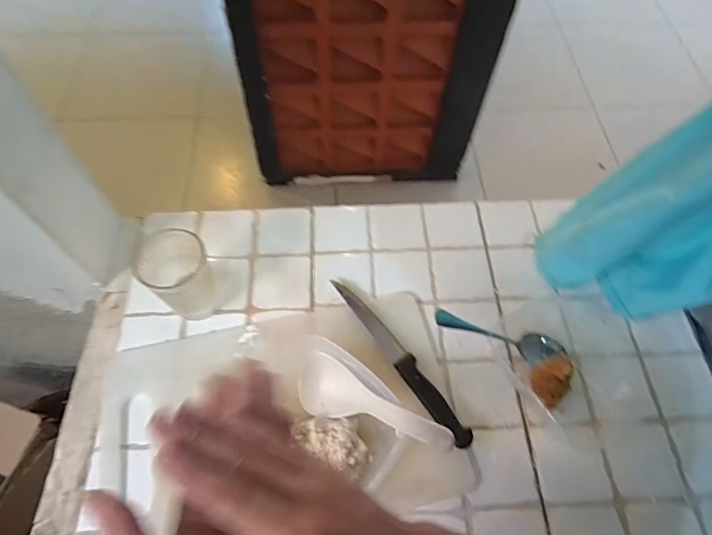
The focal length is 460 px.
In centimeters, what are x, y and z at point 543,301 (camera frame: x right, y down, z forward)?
(25.1, 4.6, 61.4)

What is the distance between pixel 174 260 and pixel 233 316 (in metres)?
0.103

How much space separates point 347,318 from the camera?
23.60 inches

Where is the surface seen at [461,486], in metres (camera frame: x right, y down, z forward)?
(0.117, 0.243, 0.509)

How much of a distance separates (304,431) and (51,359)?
0.677m

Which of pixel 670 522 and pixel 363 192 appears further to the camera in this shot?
pixel 363 192

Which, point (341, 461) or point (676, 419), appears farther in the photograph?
point (676, 419)

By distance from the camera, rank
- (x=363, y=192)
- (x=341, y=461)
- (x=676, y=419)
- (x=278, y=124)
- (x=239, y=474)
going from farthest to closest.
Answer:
(x=363, y=192) → (x=278, y=124) → (x=676, y=419) → (x=341, y=461) → (x=239, y=474)

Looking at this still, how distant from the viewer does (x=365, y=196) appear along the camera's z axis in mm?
1878

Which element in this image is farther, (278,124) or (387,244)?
(278,124)

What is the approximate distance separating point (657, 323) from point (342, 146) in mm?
1306

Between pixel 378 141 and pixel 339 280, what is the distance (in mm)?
1180

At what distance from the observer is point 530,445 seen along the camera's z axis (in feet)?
1.751

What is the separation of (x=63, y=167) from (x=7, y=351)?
537 mm

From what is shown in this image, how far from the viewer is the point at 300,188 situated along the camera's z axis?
1.842 meters

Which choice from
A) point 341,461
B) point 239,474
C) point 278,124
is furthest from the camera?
point 278,124

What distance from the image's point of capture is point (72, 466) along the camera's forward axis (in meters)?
0.531

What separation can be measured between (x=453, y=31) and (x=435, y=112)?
11.80 inches

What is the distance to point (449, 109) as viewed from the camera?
5.123 ft

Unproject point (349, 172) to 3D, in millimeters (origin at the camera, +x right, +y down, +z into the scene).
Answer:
(-24, -377, 1825)

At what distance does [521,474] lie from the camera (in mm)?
521

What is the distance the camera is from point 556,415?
55.1cm

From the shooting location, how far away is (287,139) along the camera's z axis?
166.4 cm
